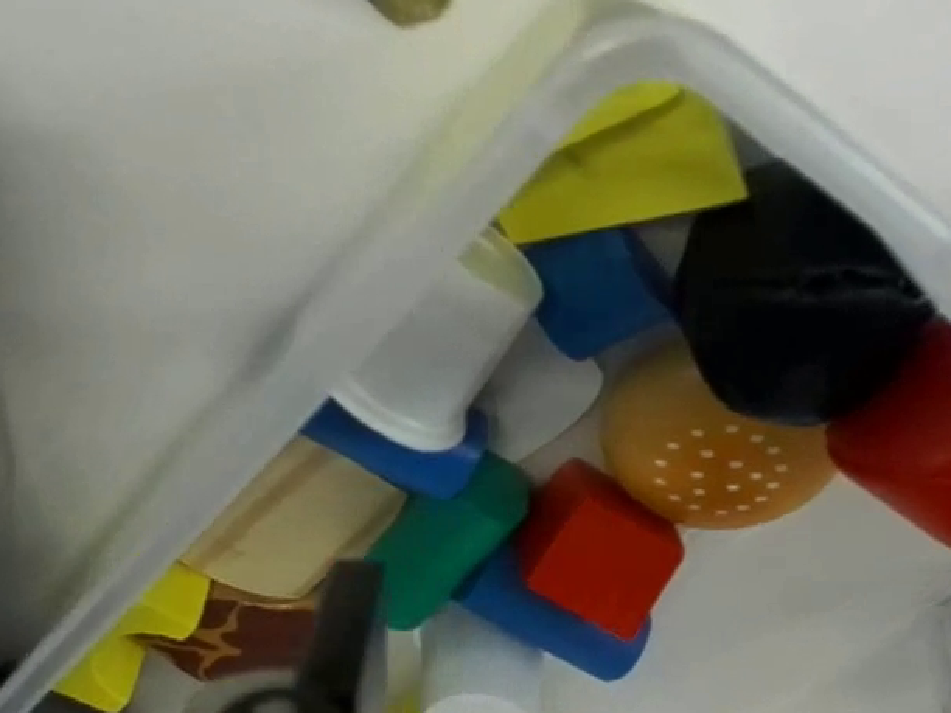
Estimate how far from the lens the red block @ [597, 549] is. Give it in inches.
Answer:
13 inches
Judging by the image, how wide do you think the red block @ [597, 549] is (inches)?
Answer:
2 inches
